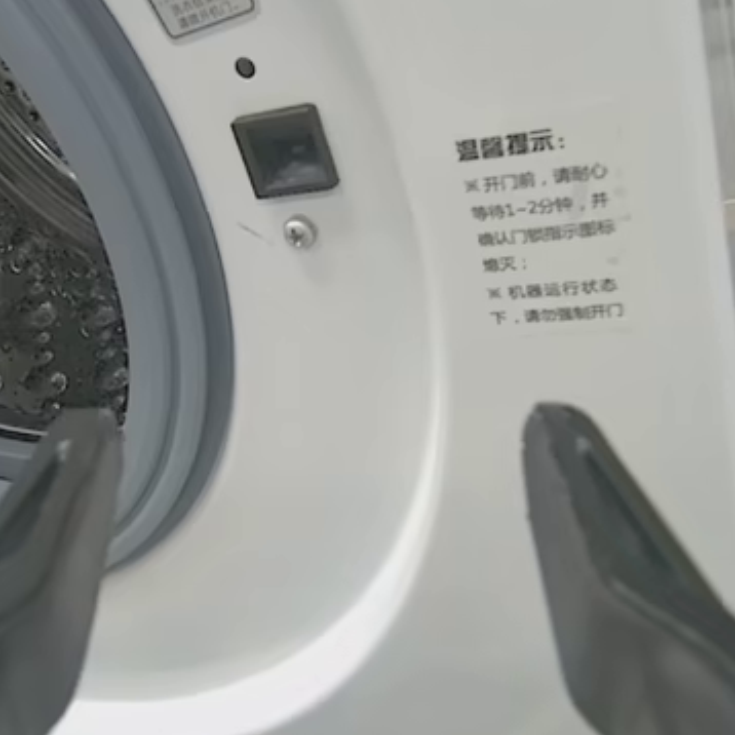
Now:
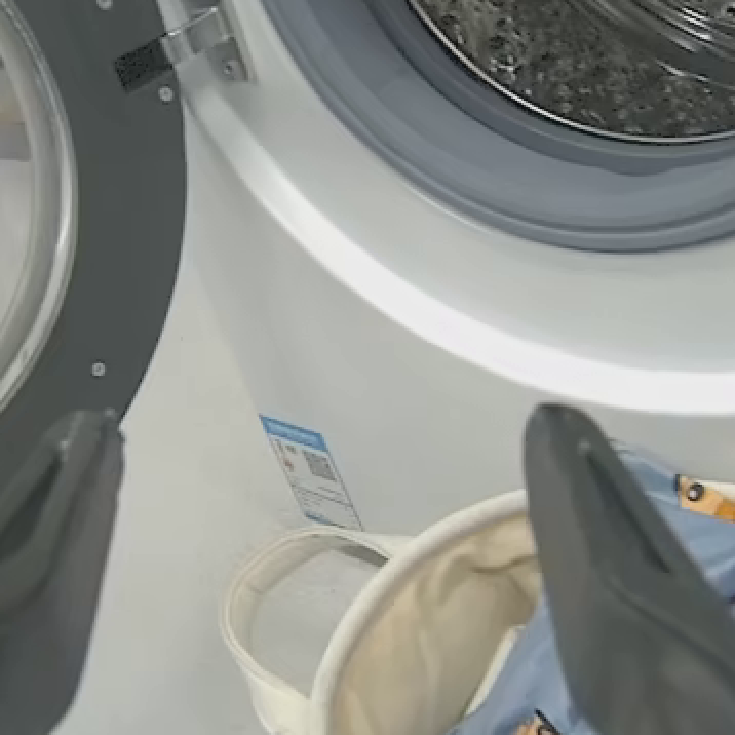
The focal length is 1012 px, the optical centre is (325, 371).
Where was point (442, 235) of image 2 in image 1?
out of view
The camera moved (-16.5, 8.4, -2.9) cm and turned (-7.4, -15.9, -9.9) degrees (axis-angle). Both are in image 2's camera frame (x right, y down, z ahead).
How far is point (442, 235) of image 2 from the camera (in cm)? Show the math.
In image 1: out of view, so can't triangulate
Depth ≈ 57.9 cm
